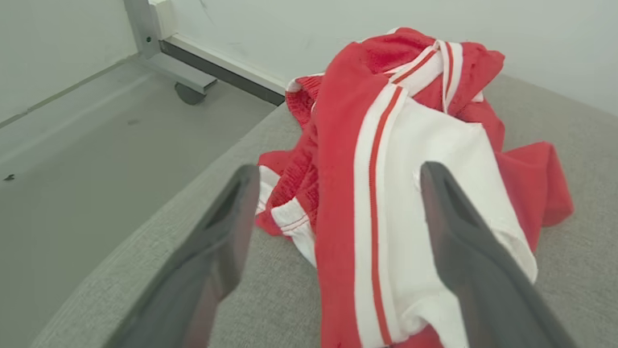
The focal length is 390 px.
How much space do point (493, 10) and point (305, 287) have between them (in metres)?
0.487

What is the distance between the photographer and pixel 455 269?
83mm

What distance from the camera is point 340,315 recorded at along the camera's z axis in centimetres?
17.2

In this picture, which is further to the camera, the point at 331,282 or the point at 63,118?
the point at 63,118

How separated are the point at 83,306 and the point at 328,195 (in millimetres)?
165

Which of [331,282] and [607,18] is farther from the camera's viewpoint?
[607,18]

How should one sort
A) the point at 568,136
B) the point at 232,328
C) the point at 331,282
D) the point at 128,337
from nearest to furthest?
the point at 128,337
the point at 331,282
the point at 232,328
the point at 568,136

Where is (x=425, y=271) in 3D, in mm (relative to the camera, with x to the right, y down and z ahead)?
(54, 45, 179)

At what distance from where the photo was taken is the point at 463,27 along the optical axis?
0.560 metres

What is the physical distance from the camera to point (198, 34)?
2.855 feet

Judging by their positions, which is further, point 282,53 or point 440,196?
point 282,53

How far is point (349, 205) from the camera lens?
0.639 ft

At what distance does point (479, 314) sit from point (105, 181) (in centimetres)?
85.3

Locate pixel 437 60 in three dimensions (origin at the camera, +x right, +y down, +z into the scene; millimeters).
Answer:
(87, -78, 259)

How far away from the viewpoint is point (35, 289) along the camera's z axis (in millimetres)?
644

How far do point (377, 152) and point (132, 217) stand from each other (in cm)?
64.7

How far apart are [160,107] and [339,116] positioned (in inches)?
33.25

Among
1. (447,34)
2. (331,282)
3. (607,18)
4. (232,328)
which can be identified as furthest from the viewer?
(447,34)

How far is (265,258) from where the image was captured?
25.6 cm

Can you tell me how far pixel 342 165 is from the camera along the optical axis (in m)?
0.209

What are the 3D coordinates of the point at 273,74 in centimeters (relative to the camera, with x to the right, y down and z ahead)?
(-7.4, -20.8, 82.1)

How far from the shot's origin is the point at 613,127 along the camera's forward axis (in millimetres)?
383

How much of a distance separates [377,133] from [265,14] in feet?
2.004
